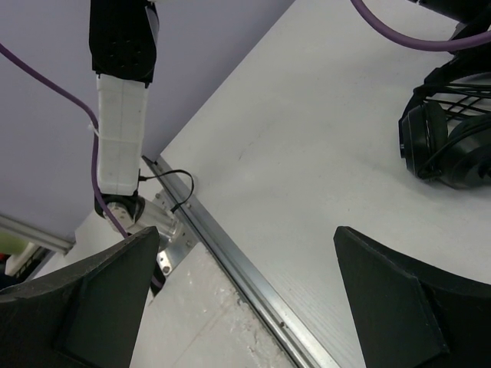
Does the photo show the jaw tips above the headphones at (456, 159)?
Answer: no
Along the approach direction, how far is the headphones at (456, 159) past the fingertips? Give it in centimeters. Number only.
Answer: 12.9
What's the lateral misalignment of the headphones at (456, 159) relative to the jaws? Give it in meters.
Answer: 0.203 right
